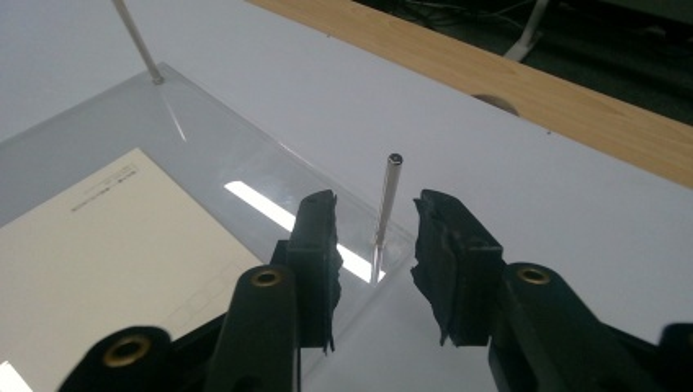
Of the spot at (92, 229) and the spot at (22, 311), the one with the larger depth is the spot at (92, 229).
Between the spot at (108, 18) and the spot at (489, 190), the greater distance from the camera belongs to the spot at (108, 18).
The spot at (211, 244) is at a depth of 19.7 centimeters.
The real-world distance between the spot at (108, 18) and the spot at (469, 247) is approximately 40.0 centimeters.
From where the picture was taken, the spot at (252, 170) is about 22.9 centimeters away.
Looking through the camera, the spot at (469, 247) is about 7.3 centimeters away.
